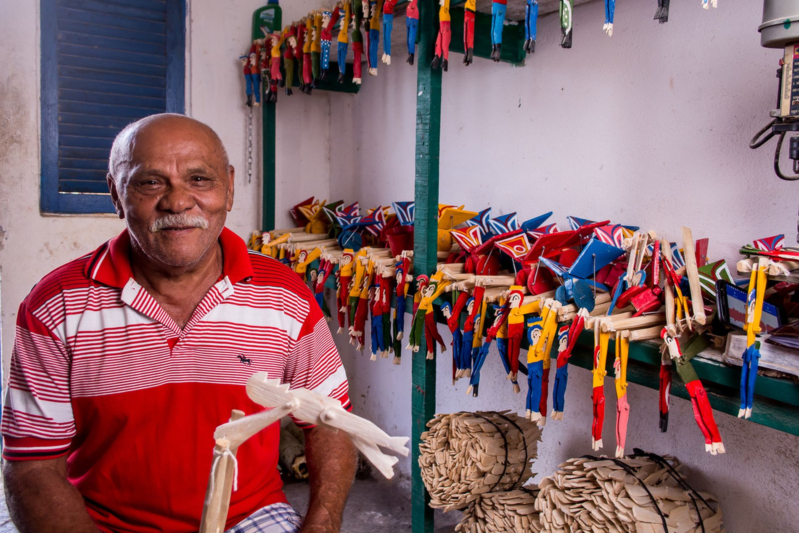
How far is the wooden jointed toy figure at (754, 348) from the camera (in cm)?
143.9
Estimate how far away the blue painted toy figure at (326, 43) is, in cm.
293.8
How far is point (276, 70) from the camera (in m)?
3.451
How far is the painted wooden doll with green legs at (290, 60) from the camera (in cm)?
333.2
